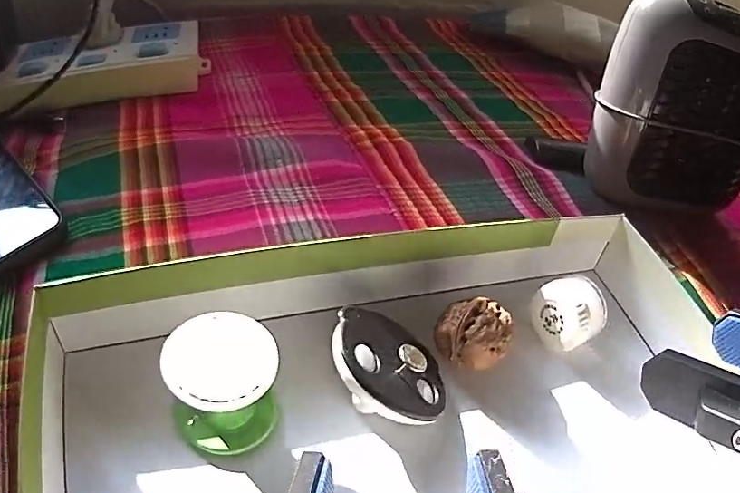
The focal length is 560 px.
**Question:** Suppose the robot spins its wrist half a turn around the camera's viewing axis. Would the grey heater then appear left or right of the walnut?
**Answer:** left

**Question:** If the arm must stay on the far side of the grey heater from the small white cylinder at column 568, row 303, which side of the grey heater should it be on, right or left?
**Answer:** right

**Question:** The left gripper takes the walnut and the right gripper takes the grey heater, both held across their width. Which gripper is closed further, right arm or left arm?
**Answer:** left arm

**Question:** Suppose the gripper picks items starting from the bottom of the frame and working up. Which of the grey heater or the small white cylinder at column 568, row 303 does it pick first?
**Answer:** the small white cylinder

